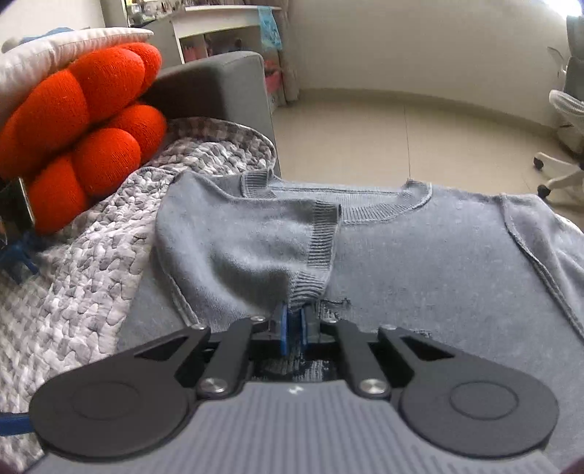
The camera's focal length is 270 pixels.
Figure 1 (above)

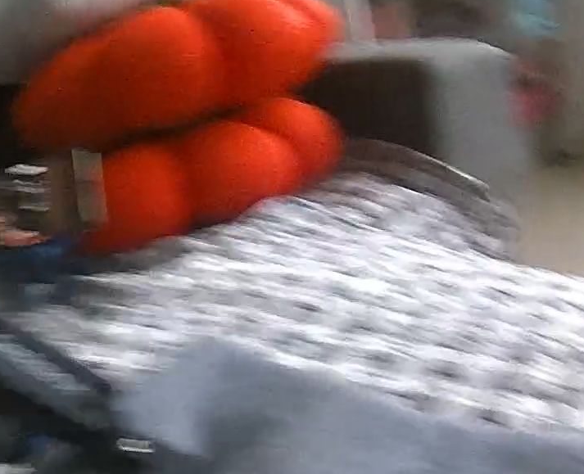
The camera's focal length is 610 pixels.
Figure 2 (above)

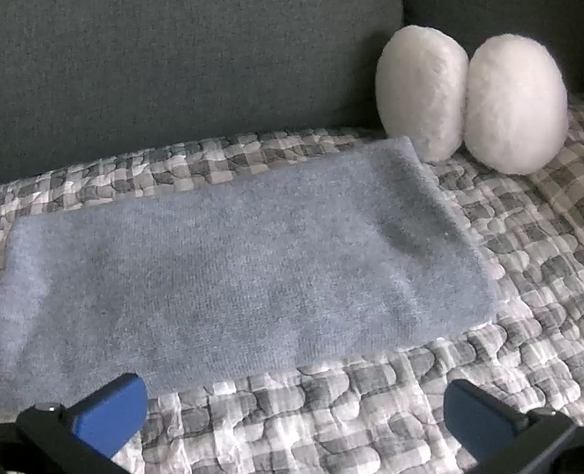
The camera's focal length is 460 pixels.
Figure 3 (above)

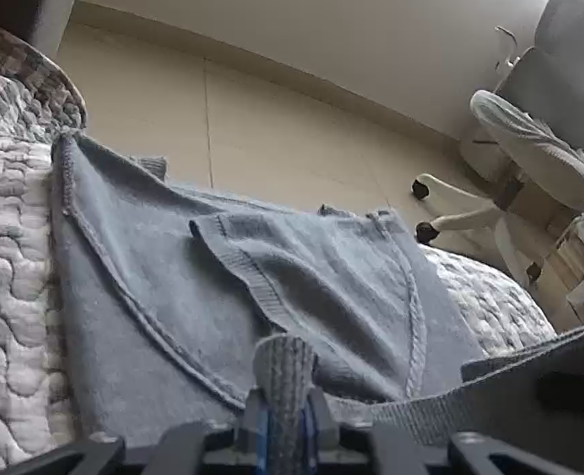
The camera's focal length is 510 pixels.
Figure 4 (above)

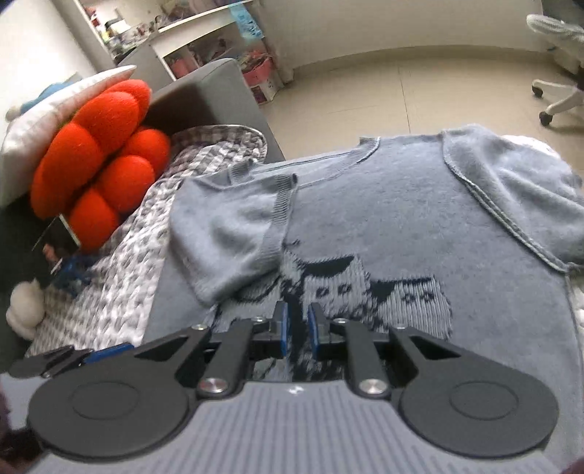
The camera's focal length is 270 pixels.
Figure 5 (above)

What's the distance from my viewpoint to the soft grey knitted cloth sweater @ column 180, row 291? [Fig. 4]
The photo places the soft grey knitted cloth sweater @ column 180, row 291 at a depth of 265 mm.

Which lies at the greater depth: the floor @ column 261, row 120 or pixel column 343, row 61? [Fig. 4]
Measured from the camera, the farther of the floor @ column 261, row 120 and pixel column 343, row 61 is pixel column 343, row 61.

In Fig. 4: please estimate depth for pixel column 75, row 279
From where the picture was taken, pixel column 75, row 279 is about 230 mm away.

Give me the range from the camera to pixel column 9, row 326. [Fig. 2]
Along the camera's viewing axis, pixel column 9, row 326 is 165 mm out.

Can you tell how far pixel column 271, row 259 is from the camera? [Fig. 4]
In camera coordinates, pixel column 271, row 259 has a depth of 303 mm.

